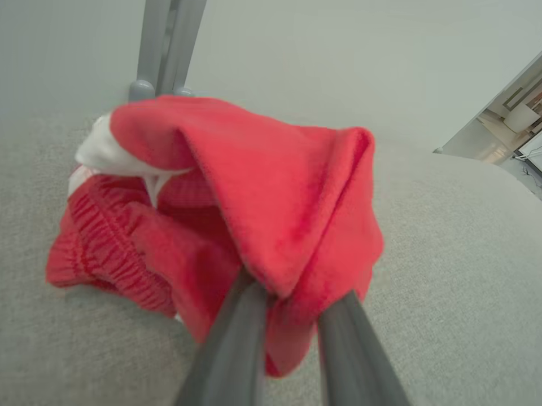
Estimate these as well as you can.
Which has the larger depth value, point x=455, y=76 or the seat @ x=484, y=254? Point x=455, y=76 sits farther back.
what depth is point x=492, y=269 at Its depth is about 27.2cm.
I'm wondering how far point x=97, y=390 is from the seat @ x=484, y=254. My estimate is 34.9cm.
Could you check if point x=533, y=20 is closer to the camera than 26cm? no
